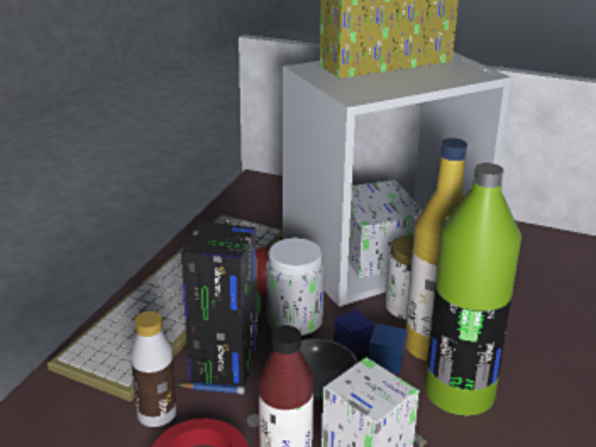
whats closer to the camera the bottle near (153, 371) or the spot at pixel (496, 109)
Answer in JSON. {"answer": "bottle near (153, 371)"}
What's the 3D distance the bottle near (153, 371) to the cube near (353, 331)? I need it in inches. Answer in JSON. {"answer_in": 11}
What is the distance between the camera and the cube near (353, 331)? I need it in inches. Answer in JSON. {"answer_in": 40}
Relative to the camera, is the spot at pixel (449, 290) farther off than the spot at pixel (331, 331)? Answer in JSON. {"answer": false}
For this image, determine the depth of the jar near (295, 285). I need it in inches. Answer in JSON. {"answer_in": 40}
